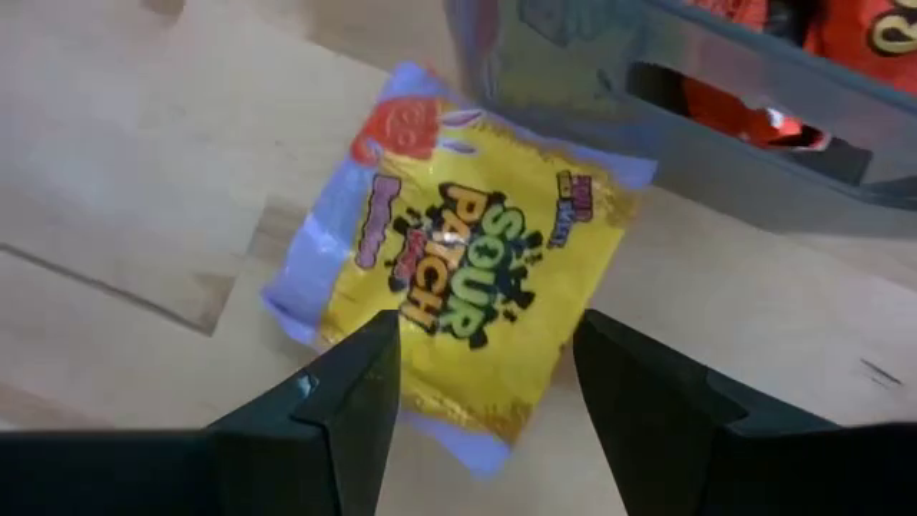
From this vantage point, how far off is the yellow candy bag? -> 117 millimeters, roughly.
